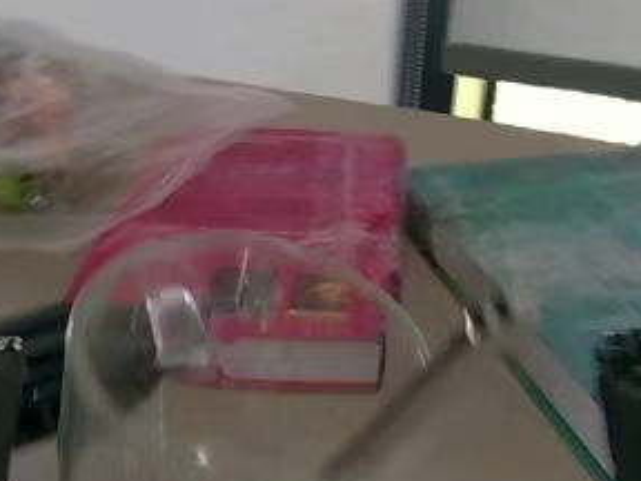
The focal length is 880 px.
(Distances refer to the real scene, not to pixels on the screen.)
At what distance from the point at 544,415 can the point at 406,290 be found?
4.23 inches

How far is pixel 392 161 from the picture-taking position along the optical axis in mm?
549

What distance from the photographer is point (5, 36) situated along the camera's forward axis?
0.582 meters

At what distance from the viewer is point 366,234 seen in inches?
18.32

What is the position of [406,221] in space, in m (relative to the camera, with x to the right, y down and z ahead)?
(0.048, -0.011, 0.520)

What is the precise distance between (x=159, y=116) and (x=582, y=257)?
0.238m

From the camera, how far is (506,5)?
2.725 ft

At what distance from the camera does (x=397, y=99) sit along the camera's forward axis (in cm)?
89.0

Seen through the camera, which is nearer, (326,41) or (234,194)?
(234,194)

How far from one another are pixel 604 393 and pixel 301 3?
832 millimetres

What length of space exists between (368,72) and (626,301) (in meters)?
0.522

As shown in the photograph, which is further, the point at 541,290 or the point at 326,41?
the point at 326,41

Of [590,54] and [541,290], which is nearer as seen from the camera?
[541,290]

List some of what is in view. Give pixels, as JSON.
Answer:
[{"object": "spoon", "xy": [381, 428]}]

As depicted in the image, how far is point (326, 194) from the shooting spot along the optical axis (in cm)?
50.4

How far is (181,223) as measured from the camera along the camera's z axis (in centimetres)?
46.8

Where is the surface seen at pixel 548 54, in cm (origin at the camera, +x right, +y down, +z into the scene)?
(20.3, -16.7, 82.7)

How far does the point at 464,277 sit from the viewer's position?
45.7 centimetres
